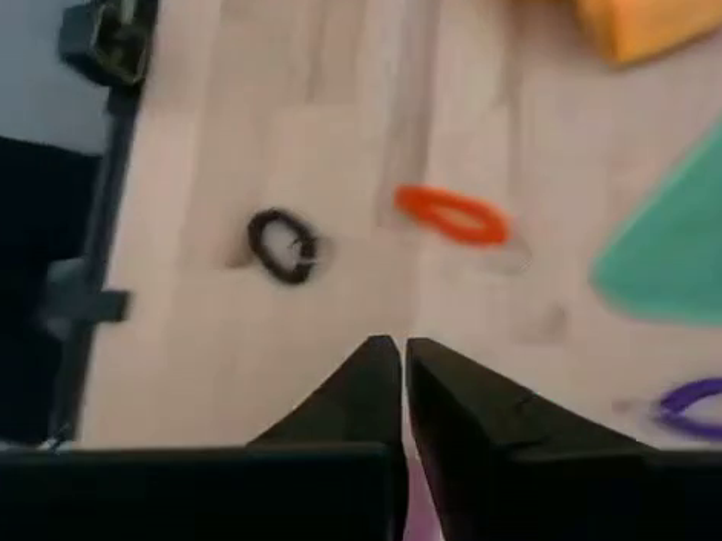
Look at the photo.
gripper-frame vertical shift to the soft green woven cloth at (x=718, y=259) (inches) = down: 1.1
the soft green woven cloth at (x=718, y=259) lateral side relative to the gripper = right
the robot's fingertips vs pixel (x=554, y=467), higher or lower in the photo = higher
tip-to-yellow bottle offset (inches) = right: 5.8 / up: 3.3 / forward: 8.2
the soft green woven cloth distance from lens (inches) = 10.1
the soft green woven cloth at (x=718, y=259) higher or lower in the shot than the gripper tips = higher
